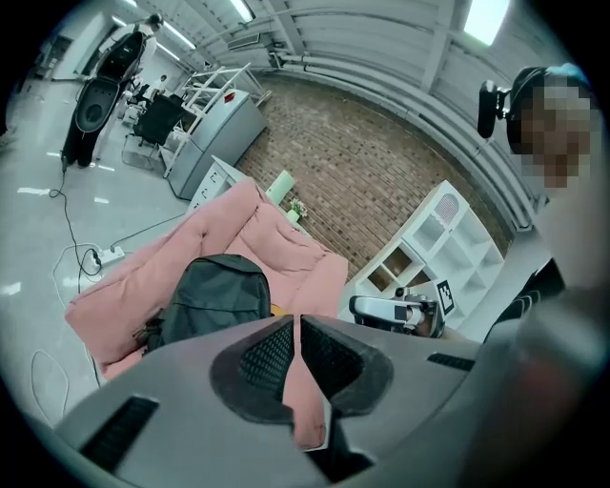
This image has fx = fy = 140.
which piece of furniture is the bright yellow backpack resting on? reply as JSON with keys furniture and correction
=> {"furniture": "pink sofa", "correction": "the backpack is dark, not bright yellow"}
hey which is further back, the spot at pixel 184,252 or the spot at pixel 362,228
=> the spot at pixel 362,228
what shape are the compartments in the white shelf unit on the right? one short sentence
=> They're roughly rectangular.
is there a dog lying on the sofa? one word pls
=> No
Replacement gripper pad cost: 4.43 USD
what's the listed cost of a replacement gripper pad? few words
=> 4.43 USD per pad
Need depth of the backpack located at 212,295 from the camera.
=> ~0.31 metres
